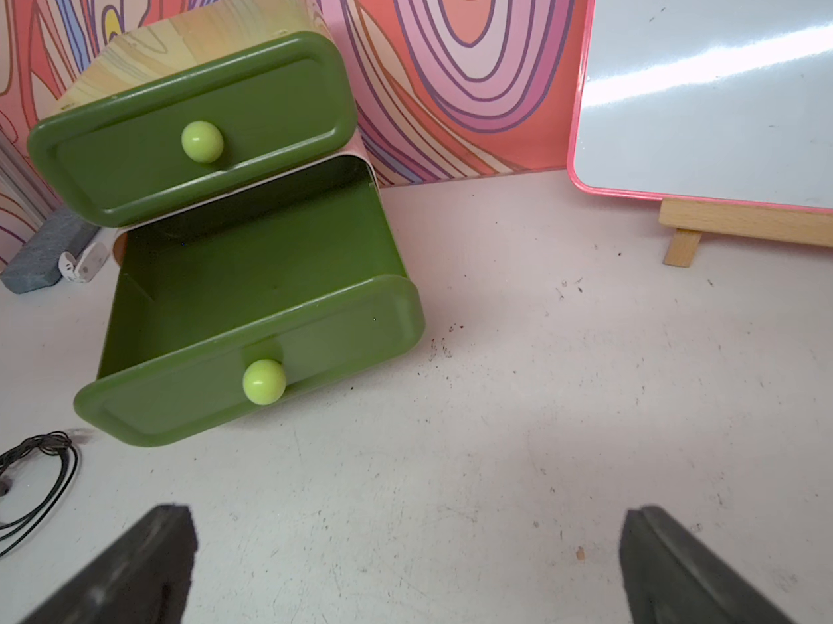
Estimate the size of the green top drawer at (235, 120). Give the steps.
Actual span ≈ 20.2 cm
Endpoints: (51, 184), (348, 82)
Span in pixels = sqrt((348 - 51)^2 + (184 - 82)^2) = 314 px
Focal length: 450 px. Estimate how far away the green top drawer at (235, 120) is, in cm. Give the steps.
Distance from the camera = focal length * actual span / span in pixels = 450 * 20.2 / 314 = 28.9 cm
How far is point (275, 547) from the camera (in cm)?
29.0
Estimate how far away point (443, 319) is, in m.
0.395
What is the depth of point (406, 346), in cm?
29.2
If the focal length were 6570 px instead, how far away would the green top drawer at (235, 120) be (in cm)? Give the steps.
Distance from the camera = focal length * actual span / span in pixels = 6570 * 20.2 / 314 = 422.7 cm
